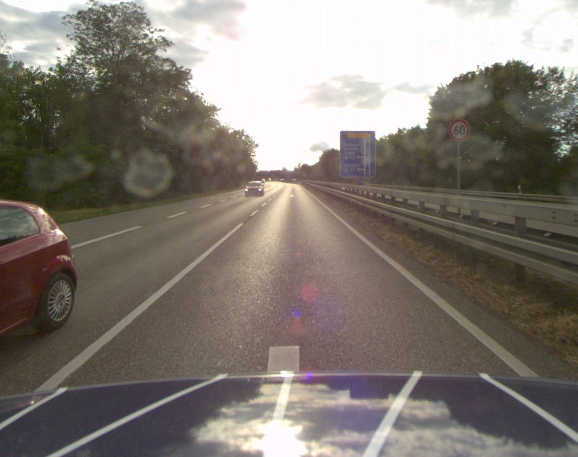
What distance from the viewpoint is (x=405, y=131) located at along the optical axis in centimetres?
5711

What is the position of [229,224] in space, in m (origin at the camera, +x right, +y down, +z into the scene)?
(-2.21, -0.17, 14.24)

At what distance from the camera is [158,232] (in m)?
12.9

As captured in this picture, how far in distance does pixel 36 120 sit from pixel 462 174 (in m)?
49.7

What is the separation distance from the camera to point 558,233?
163 inches

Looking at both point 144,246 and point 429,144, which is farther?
point 429,144

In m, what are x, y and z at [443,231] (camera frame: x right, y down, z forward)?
(2.74, 0.03, 6.75)

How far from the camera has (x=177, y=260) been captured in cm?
823

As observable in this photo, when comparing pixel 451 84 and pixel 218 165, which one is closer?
pixel 451 84

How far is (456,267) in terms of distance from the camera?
21.0ft

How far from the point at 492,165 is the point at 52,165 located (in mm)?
32799

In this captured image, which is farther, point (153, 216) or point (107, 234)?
point (153, 216)

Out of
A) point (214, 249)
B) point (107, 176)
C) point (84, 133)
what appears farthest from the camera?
point (84, 133)

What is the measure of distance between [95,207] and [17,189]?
5363mm

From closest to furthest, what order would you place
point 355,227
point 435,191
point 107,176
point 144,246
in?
1. point 144,246
2. point 355,227
3. point 107,176
4. point 435,191

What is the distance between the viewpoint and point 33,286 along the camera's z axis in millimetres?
3820

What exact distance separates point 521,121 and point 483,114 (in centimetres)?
312

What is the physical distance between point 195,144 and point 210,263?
122ft

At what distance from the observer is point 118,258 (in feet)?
28.6

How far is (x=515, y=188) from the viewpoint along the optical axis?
31.0m

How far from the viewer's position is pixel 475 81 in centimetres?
3450

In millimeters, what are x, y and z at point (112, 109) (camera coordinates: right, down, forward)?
(-13952, -9437, 29049)

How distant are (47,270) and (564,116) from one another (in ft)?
113
